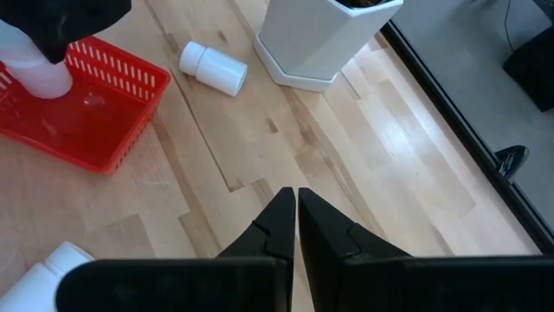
- Pushing the bottle seen at (x=45, y=78) in a straight line until it touches the white cap seen at (x=218, y=70): which way does the bottle seen at (x=45, y=78) travel in the camera's view, right or left?
- Right.
- When the white cap seen at (x=218, y=70) and the bottle seen at (x=45, y=78) are slid together sideways, which edge of the white cap seen at (x=218, y=70) makes contact, right or left?
- Left.
